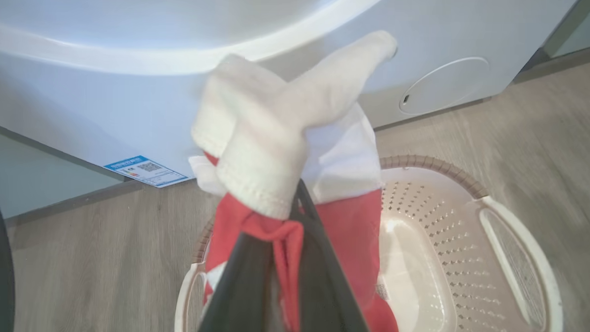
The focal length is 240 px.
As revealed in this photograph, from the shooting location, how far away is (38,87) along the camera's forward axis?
7.80 inches

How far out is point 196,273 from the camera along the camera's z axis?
252 millimetres

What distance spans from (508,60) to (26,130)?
55.9cm

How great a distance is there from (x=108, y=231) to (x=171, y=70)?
1.483 feet

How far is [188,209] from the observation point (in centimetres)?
45.9

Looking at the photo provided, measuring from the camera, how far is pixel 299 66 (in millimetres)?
234

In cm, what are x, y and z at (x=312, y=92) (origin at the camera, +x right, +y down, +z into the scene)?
(0.5, -2.3, 7.5)

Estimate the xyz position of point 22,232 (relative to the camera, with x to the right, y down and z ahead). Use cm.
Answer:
(-68.0, 16.9, 57.3)

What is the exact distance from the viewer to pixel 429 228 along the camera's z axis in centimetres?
31.3

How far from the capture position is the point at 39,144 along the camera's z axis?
27.6 cm

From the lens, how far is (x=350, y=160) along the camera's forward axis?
0.118 metres

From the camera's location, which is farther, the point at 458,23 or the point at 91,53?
the point at 458,23

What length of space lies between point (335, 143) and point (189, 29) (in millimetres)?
169

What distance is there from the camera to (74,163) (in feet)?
1.081

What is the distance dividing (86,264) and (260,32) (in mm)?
574

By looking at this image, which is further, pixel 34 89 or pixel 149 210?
pixel 149 210

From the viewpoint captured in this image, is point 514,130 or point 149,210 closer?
point 514,130
